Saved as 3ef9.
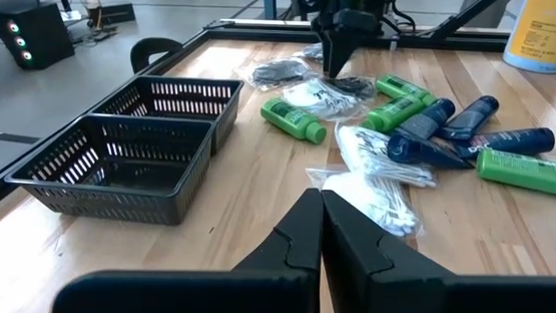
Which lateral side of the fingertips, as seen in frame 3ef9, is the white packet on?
right
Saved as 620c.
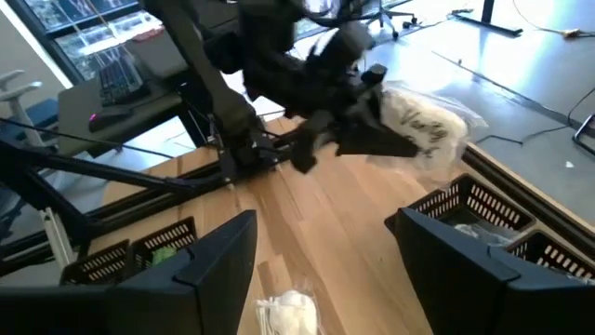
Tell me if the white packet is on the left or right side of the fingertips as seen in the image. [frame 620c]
right
